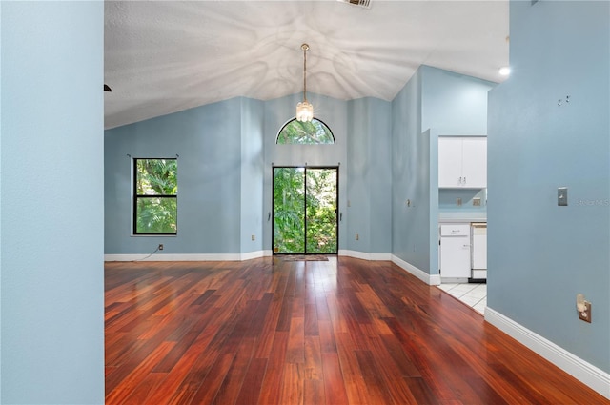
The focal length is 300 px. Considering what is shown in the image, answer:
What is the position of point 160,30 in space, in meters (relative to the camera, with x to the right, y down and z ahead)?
(-1.57, -1.87, 3.22)

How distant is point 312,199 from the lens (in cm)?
615

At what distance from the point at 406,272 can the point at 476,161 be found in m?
1.90

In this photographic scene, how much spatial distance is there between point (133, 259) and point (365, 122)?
5.11 metres

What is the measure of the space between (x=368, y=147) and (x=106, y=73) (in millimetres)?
4273

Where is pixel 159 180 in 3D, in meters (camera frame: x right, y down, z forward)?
(-2.78, -0.42, 5.66)

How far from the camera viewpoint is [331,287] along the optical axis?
369cm

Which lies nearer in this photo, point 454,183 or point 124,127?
point 454,183

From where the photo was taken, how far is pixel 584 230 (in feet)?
5.65

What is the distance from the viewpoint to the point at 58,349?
928mm

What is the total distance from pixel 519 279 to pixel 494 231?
491 millimetres

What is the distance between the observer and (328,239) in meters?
6.14

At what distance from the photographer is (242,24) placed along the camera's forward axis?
3.38 metres

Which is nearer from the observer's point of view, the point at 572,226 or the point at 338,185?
the point at 572,226

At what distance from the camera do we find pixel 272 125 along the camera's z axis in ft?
20.0

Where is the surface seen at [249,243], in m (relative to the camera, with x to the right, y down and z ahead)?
(-1.08, 0.79, 5.71)

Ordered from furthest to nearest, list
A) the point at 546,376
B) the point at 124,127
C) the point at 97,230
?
the point at 124,127
the point at 546,376
the point at 97,230

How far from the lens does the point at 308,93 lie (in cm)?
607

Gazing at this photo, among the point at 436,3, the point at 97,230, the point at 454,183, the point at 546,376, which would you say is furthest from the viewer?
the point at 454,183

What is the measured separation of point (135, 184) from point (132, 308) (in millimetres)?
3453

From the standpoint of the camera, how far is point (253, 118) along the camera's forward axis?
5812mm

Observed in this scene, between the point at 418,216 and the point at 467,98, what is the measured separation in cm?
179
